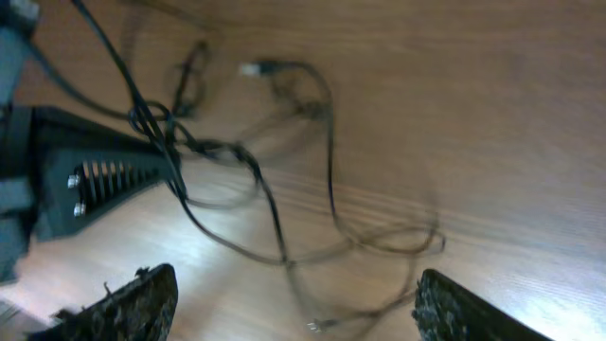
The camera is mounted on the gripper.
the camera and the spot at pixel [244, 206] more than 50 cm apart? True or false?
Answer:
False
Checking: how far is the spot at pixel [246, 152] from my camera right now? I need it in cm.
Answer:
36.0 cm
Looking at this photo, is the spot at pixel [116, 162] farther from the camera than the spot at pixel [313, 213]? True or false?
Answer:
False
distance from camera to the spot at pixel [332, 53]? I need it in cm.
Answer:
29.8 cm
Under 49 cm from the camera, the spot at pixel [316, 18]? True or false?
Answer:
True
